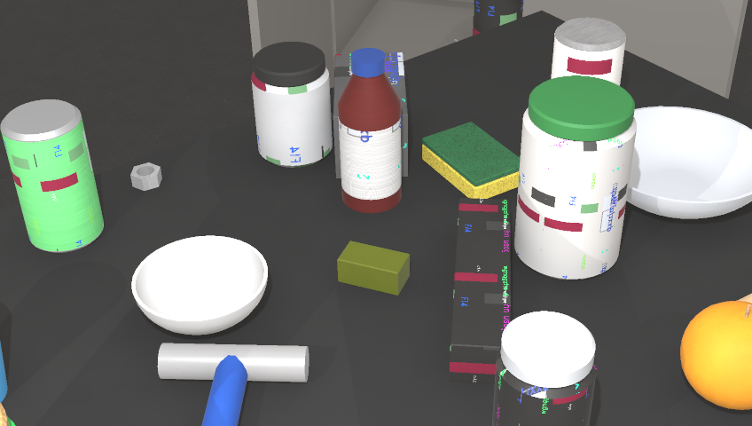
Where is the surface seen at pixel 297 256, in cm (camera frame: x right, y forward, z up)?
(-6.8, 92.6, -3.8)

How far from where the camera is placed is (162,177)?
1.032 m

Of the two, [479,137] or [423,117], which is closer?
[479,137]

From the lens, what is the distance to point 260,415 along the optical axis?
0.773 metres

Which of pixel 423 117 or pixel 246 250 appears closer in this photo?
pixel 246 250

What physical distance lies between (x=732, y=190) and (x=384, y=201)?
322 millimetres

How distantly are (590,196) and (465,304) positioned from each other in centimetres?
13.2

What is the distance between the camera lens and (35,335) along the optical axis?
848 mm

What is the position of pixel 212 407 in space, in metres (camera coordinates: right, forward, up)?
(-0.115, 0.747, -0.137)

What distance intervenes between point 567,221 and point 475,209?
93mm

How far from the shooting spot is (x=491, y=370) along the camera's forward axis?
78.6cm

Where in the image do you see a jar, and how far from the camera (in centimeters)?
[544, 372], 65.0 centimeters

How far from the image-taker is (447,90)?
3.803 ft

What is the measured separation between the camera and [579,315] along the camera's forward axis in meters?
0.855

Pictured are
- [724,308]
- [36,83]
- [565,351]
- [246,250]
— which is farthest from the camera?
[36,83]

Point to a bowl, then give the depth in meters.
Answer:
(200, 284), 0.890 meters

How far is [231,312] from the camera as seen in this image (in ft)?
2.663

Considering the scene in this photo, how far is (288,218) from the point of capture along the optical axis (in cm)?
97.1

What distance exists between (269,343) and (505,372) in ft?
0.759
